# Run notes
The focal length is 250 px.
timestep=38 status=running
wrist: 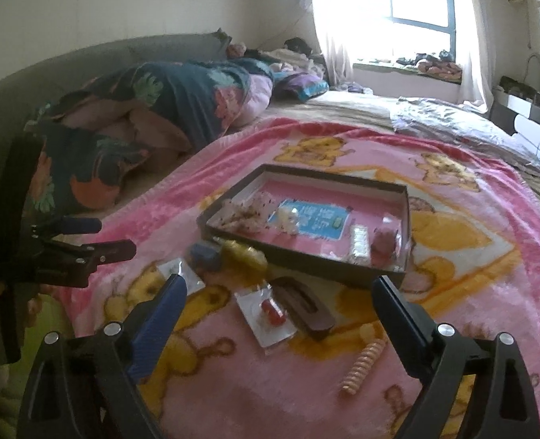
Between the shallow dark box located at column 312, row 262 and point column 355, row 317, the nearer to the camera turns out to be point column 355, row 317.
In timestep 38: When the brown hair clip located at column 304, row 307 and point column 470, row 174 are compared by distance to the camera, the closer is the brown hair clip located at column 304, row 307.
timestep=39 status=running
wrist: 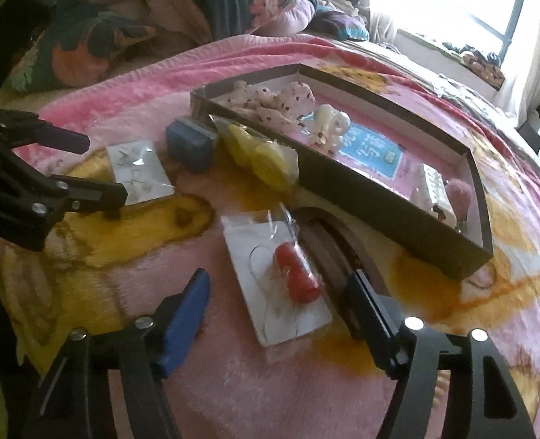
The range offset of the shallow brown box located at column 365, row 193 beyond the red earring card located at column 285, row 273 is 0.043m.
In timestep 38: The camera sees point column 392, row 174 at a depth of 0.517m.
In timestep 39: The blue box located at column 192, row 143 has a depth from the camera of 0.168m.
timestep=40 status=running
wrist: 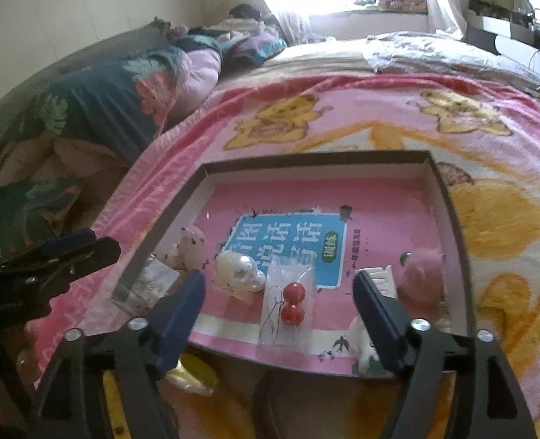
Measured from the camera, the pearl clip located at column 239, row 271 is 0.186m away.
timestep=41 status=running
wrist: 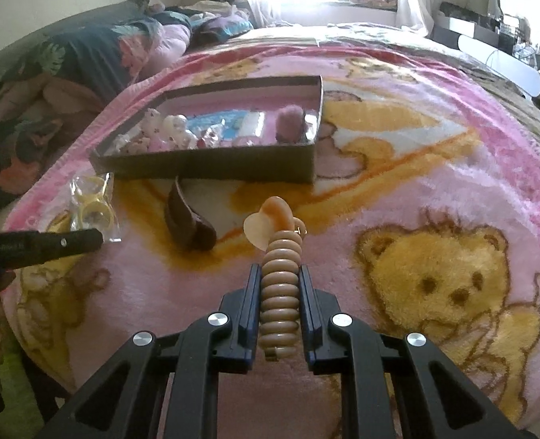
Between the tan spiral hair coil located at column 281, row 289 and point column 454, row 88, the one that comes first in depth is the tan spiral hair coil located at column 281, row 289.
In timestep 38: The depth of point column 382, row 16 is 2.022m.
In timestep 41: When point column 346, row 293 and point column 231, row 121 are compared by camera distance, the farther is point column 231, row 121.
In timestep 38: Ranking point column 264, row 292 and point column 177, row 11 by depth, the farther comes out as point column 177, row 11.
